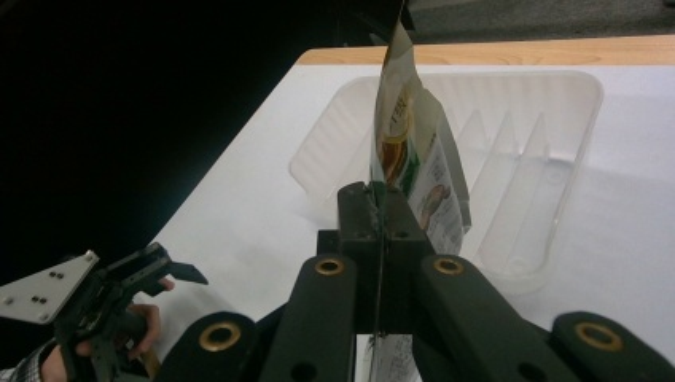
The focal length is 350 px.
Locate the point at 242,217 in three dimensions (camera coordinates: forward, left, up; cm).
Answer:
(48.5, 13.2, -3.7)

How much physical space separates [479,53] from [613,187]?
25.6cm

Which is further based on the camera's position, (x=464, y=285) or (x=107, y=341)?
(x=107, y=341)

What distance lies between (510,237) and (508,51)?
0.265 metres

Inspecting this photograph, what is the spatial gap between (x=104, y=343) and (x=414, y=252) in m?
0.357

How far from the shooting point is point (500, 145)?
30.7cm

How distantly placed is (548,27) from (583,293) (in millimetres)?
1344

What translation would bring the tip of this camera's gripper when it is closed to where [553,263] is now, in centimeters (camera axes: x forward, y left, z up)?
(14.6, -15.4, -4.8)

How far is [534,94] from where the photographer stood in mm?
262

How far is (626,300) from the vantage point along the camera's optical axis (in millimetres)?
225

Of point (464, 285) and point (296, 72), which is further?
point (296, 72)

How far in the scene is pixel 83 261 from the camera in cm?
32.9

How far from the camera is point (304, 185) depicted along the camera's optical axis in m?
0.354

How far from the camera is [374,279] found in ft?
0.257

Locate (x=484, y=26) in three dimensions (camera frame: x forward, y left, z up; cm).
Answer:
(142.0, -61.0, 67.9)

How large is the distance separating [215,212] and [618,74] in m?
0.509

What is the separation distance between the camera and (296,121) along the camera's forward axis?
548 mm

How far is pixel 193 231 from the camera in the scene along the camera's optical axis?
1.728ft

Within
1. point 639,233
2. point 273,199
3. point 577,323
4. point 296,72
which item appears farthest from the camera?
point 296,72

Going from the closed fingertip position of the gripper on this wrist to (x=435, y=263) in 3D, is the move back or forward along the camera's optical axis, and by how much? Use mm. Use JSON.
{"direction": "back", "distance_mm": 41}

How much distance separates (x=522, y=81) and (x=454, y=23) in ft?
4.865

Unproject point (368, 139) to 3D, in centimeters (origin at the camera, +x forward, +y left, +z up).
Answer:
(38.4, -3.5, 5.7)

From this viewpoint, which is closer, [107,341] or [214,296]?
[107,341]

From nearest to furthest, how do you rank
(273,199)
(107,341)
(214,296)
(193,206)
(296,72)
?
(107,341), (214,296), (273,199), (193,206), (296,72)

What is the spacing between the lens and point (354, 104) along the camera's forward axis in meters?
0.378

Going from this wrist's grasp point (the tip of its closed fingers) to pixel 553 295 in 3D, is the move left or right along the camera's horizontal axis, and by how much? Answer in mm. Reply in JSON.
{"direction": "right", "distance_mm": 147}

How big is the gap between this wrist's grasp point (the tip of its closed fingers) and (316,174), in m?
0.251
